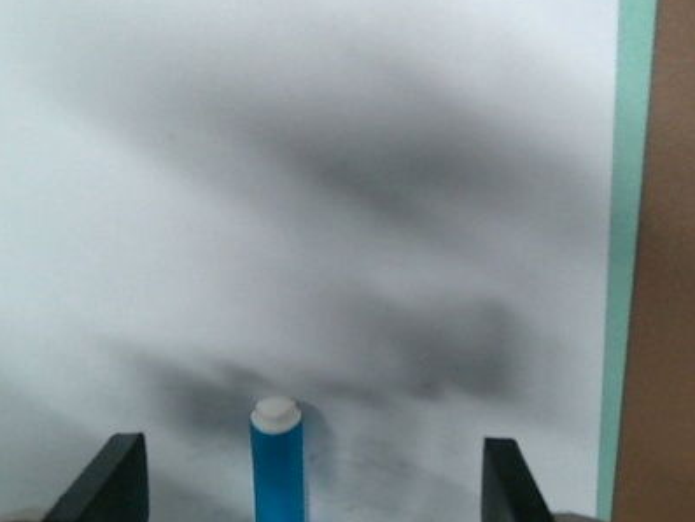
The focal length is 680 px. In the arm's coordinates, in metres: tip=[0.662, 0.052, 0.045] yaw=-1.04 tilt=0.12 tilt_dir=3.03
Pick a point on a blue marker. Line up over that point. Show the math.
Blue marker: pixel (277, 419)
Where the gripper would land: (338, 379)
Gap right in the picture: about -0.018 m
Gap up in the picture: about -0.009 m
Picture right, in the arm's axes = (cos(yaw), sin(yaw)) = (cos(-1.04), sin(-1.04)) = (0.506, -0.862)
Picture up, in the arm's axes = (-sin(yaw), cos(yaw)) = (0.862, 0.506)
Move = gap right * picture right + gap up * picture up = -0.018 * (0.506, -0.862) + (-0.009) * (0.862, 0.506) = (-0.017, 0.011) m
Target = tip + move = (0.662, 0.052) + (-0.017, 0.011) = (0.645, 0.063) m
Distance to move = sqrt((-0.017)^2 + 0.011^2) = 0.02025 m
Lined up before moving (within 0.02 m)? 0.02025 >= 0.02, so no
